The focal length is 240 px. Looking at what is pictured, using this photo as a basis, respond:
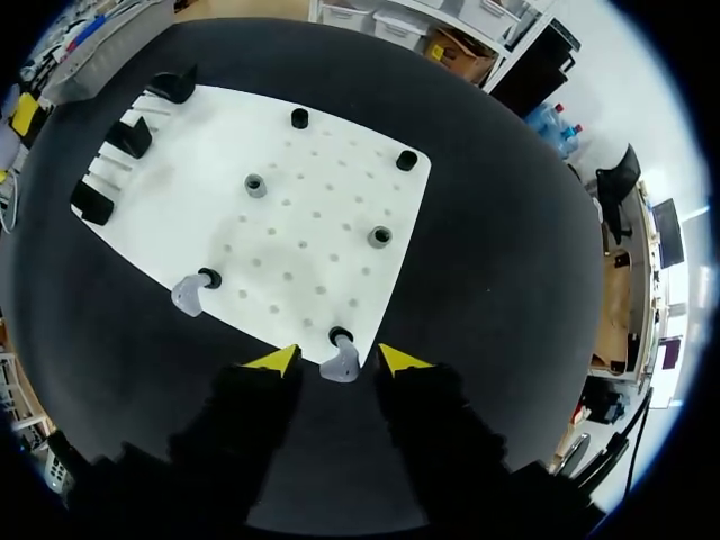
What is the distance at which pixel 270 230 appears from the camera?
133mm

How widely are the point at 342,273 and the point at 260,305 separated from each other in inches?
1.96

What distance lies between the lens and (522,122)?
0.207 meters

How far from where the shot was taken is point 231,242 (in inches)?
5.03

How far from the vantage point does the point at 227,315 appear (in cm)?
12.2

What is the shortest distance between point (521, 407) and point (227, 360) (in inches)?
9.87

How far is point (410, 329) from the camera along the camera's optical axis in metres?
0.141

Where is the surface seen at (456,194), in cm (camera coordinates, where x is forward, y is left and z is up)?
(16.2, -8.4, 5.2)

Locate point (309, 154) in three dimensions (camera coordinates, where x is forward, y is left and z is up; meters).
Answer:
(0.144, 0.024, 0.071)

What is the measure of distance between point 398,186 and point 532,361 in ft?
0.648

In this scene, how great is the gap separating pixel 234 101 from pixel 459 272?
0.216 metres

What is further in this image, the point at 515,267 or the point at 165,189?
the point at 515,267

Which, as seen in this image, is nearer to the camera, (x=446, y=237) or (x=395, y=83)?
(x=446, y=237)

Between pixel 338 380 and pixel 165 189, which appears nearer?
pixel 338 380

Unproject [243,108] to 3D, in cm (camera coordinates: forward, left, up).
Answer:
(14.2, 7.9, 11.8)

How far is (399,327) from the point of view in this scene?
0.140 metres

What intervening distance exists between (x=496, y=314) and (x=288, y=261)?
155mm

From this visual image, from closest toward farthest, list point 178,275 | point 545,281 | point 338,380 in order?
point 338,380 < point 178,275 < point 545,281

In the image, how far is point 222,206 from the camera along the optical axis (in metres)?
0.130

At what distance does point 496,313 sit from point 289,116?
214 mm

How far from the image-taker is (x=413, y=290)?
0.476 feet

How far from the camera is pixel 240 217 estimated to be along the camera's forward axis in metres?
0.131

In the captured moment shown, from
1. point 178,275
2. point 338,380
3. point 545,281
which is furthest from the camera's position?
point 545,281
